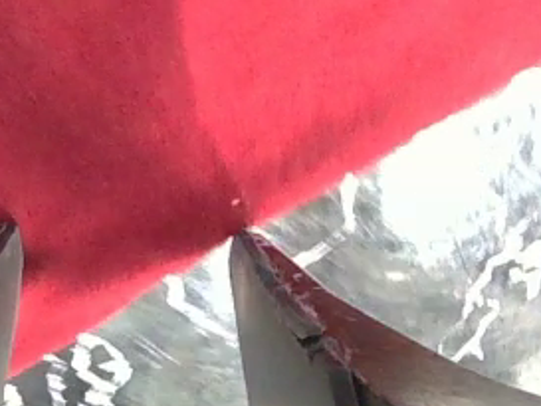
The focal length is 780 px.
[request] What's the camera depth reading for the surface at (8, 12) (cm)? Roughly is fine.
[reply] 11 cm
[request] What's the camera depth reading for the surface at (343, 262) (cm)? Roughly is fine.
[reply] 20 cm
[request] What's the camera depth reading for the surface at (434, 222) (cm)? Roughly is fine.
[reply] 20 cm
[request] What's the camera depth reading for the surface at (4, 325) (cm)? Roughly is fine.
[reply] 13 cm
